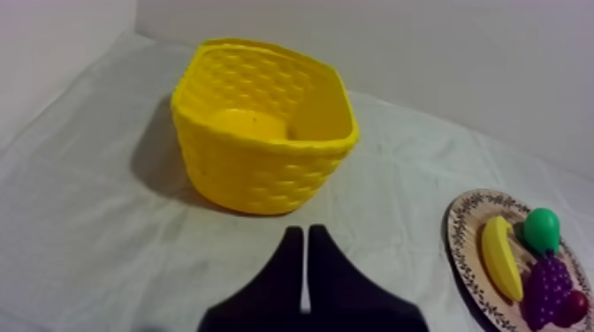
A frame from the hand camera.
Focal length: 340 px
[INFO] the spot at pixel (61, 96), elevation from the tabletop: 0.0 cm
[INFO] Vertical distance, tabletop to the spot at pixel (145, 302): 0.0 cm
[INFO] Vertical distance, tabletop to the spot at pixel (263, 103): 2.0 cm
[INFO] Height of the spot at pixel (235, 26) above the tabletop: 6.5 cm
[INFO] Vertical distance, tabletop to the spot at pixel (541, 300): 3.2 cm
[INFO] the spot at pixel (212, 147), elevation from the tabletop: 8.7 cm
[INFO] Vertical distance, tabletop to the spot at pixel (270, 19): 9.6 cm
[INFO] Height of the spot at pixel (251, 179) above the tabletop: 6.1 cm
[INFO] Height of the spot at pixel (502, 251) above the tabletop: 3.5 cm
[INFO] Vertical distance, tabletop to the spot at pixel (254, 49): 10.1 cm
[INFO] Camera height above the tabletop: 27.9 cm
